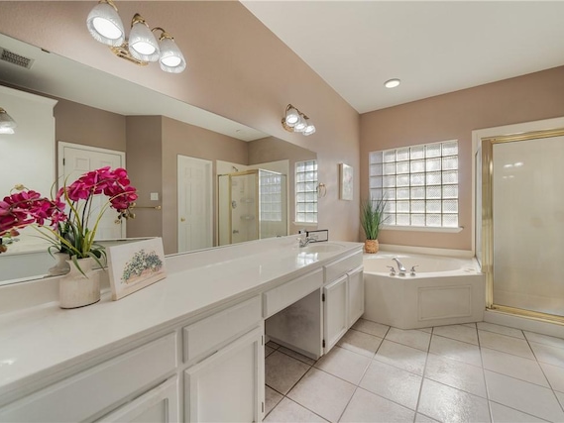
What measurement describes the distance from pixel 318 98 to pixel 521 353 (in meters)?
2.80

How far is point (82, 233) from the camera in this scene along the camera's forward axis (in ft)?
2.99

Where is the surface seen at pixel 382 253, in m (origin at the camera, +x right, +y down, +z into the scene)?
(1.38, 0.57, 3.21)

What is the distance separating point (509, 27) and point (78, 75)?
114 inches

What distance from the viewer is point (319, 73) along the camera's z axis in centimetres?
246

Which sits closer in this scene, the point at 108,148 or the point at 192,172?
the point at 108,148

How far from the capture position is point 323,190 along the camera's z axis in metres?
2.54

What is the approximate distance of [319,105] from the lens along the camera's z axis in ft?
8.22

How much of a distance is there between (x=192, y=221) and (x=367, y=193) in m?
2.73

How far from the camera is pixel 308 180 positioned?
2356 mm

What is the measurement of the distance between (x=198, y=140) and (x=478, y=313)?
2.92 m

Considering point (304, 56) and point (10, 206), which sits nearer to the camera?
point (10, 206)

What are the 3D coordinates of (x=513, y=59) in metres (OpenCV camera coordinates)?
(2.22, -1.45, 2.20)

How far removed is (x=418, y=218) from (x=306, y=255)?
2.13 m

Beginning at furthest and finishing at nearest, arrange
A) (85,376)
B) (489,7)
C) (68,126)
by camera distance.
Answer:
(489,7), (68,126), (85,376)

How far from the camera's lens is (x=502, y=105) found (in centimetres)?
257

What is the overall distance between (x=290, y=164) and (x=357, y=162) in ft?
5.37

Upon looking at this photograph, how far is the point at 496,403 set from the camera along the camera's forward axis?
132cm

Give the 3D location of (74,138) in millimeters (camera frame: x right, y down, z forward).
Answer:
(-830, -294, 969)

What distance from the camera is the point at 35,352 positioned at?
0.57 meters

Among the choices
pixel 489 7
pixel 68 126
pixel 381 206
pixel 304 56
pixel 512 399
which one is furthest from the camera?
pixel 381 206

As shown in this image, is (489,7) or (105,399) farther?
(489,7)

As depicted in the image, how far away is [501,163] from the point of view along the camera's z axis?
2.38 meters
